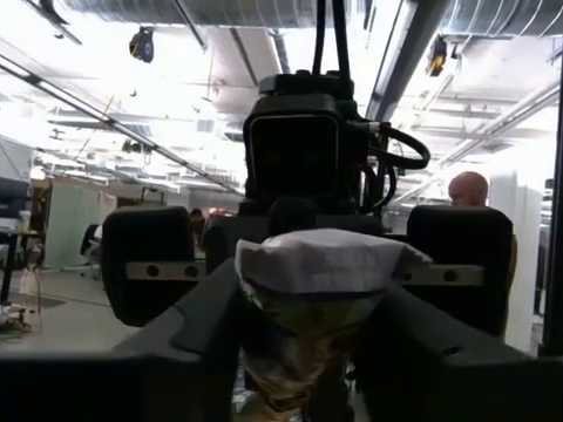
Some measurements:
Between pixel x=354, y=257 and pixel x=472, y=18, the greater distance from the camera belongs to pixel x=472, y=18.
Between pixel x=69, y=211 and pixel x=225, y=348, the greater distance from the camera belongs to pixel x=69, y=211.
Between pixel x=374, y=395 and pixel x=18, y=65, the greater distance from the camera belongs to pixel x=18, y=65.
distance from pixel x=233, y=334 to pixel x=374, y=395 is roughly three centimetres
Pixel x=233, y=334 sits eight centimetres from the camera.
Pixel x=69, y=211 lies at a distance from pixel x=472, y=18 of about five hundred fifty-five centimetres.
